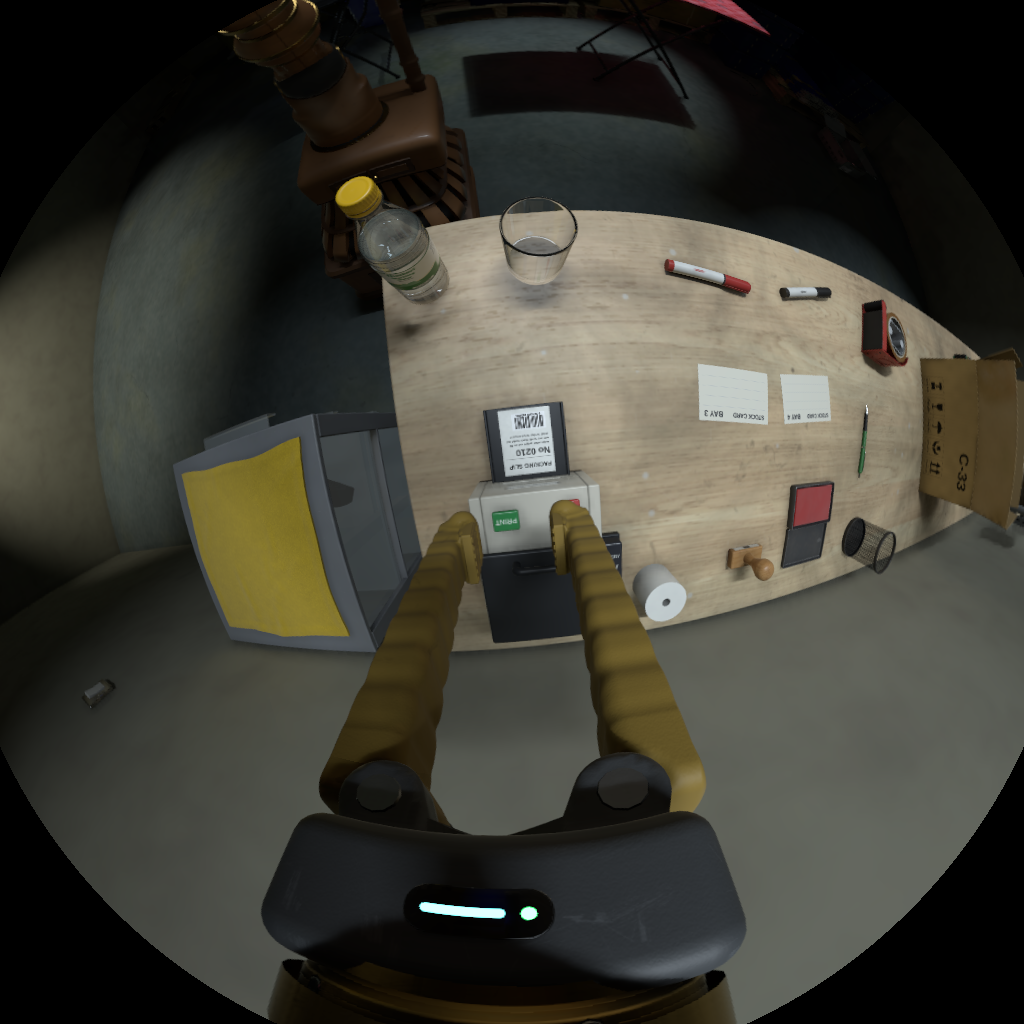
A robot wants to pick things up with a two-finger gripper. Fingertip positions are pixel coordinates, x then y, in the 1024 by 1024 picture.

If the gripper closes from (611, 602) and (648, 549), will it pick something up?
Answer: No

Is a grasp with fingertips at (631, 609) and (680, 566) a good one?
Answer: Yes

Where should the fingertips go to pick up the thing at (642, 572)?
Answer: [[635, 608], [680, 572]]

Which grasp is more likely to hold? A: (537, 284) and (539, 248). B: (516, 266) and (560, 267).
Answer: A

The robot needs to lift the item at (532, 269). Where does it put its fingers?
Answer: [[496, 257], [574, 261]]

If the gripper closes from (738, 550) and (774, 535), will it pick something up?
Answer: No

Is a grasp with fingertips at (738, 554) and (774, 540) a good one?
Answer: No

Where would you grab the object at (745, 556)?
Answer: [[740, 580], [770, 546]]

